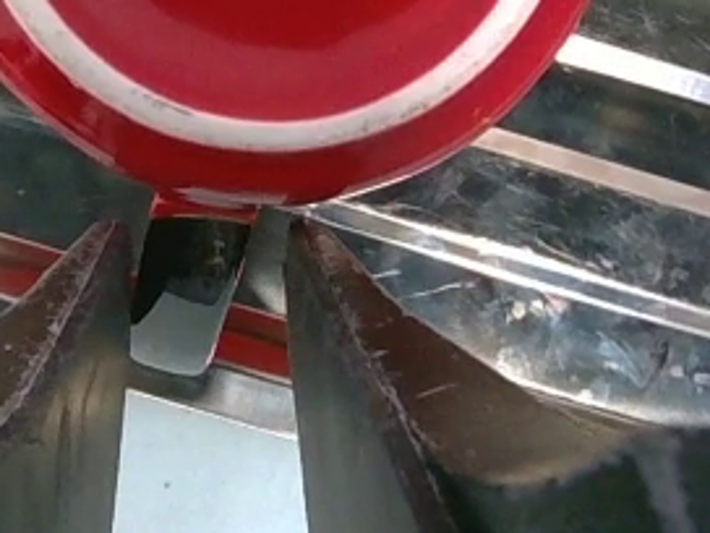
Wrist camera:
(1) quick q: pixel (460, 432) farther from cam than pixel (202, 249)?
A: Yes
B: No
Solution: B
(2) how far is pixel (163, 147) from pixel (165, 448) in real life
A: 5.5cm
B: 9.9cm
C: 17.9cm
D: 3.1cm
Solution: B
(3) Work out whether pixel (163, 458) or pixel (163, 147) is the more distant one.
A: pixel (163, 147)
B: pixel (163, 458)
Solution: B
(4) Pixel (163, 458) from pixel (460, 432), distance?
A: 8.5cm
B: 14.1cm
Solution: B
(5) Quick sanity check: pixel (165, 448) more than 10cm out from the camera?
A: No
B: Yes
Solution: B
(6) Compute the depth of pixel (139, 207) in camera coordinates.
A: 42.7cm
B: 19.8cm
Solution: B
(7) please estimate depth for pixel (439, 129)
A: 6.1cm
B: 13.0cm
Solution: B
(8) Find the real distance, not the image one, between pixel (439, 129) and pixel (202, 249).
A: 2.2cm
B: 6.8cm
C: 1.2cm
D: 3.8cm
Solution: D
